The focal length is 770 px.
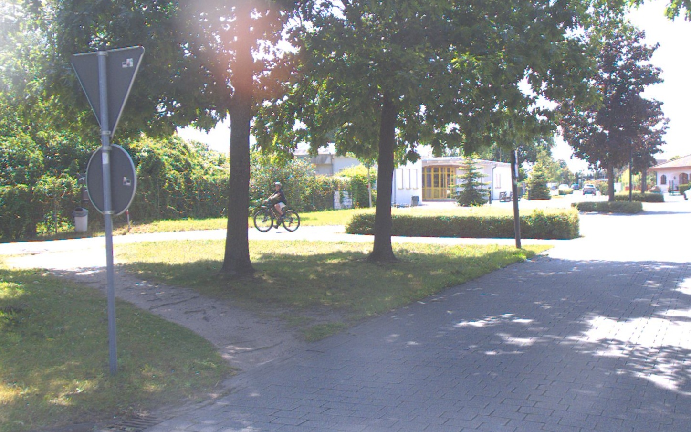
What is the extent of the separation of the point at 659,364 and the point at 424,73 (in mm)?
5772

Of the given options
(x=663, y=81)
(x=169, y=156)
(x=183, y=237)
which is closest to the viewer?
(x=183, y=237)

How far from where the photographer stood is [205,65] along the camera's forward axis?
1332 centimetres

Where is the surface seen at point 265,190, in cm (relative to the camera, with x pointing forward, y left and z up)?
(3250, 335, 103)

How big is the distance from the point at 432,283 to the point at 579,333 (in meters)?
4.40

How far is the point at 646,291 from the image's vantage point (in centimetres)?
1117

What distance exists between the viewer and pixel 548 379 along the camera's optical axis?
6432 millimetres

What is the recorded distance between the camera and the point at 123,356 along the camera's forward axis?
24.5 feet

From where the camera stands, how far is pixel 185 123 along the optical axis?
14.6 metres

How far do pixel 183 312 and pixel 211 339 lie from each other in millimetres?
2035

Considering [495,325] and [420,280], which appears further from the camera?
[420,280]

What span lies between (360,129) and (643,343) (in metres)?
9.49

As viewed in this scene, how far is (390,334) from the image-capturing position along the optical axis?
8.68 m

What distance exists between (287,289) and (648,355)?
5925 mm

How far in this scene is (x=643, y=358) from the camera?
701 centimetres

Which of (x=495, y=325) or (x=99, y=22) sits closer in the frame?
(x=495, y=325)

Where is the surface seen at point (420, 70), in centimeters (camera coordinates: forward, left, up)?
(1101, -108, 199)

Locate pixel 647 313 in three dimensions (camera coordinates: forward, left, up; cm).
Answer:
(940, -374, -115)

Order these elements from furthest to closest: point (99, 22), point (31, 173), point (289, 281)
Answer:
point (31, 173) → point (289, 281) → point (99, 22)

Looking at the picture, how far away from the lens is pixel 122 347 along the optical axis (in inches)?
308

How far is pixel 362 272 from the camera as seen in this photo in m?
14.0

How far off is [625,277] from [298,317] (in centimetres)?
615
